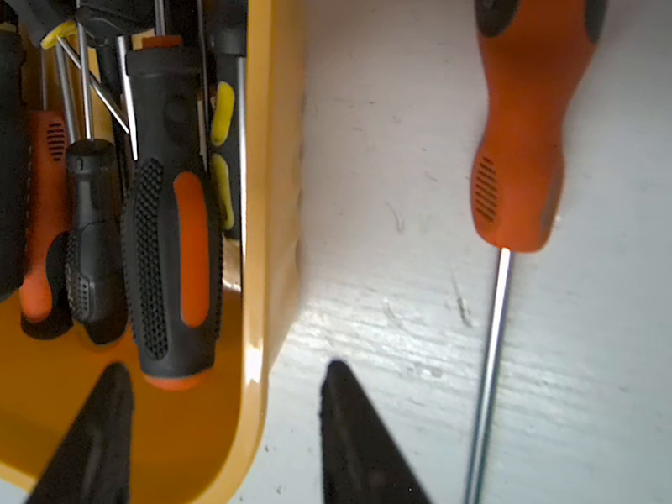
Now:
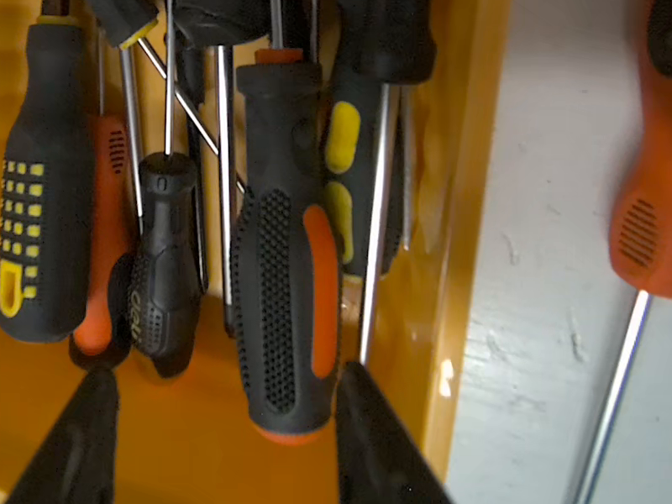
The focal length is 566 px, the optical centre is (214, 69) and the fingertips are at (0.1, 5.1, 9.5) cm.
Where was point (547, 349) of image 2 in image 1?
[438, 314]
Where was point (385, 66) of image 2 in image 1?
[234, 44]
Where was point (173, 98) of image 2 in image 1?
[90, 89]
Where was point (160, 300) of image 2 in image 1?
[86, 270]
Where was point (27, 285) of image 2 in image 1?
out of view
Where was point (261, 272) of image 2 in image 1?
[136, 231]
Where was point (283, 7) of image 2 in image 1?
[166, 1]
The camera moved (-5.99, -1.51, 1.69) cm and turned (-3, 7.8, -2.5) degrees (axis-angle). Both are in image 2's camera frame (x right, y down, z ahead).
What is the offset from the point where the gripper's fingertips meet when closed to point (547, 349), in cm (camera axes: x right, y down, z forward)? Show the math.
Same point in image 1: (438, 314)
Lens distortion: small
Corrected for the turn = (438, 314) rotated by (3, -7.8, 2.5) degrees = (340, 278)
Disparity in x = 340 − 547 = -207 px
Pixels from centre = 340 − 214 = 126 px
Depth = (focal length × move right − pixels from centre × move ahead) ÷ disparity = (566 × (-5.99) − 126 × 1.69) ÷ (-207) = (-3390.34 − 212.94) ÷ (-207) = -3603.28 ÷ (-207) = 17.4 cm
Right of the camera ≈ 10.2 cm
Down from the camera ≈ 8.0 cm
Offset = (right, down, depth) − fingertips = (10.2, 8.0, 17.4) − (0.1, 5.1, 9.5) = (10.1, 2.9, 7.9) cm
Between the fingers? no
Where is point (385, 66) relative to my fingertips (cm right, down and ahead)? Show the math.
Same point in image 1: (234, 44)
Lens distortion: small
Corrected for the turn = (234, 44) rotated by (3, -7.8, 2.5) degrees = (158, 13)
Disparity in x = 158 − 385 = -227 px
Pixels from centre = 158 − 214 = -56 px
Depth = (focal length × move right − pixels from centre × move ahead) ÷ disparity = (566 × (-5.99) − (-56) × 1.69) ÷ (-227) = (-3390.34 − (-94.64)) ÷ (-227) = -3295.7 ÷ (-227) = 14.5 cm
Right of the camera = (x − centre x) × depth ÷ focal length = (385 − 214) × 14.5 ÷ 566 = 4.4 cm
Down from the camera = (y − centre y) × depth ÷ focal length = (66 − 69) × 14.5 ÷ 566 = -0.1 cm
Offset = (right, down, depth) − fingertips = (4.4, -0.1, 14.5) − (0.1, 5.1, 9.5) = (4.3, -5.2, 5.0) cm
Between the fingers? no
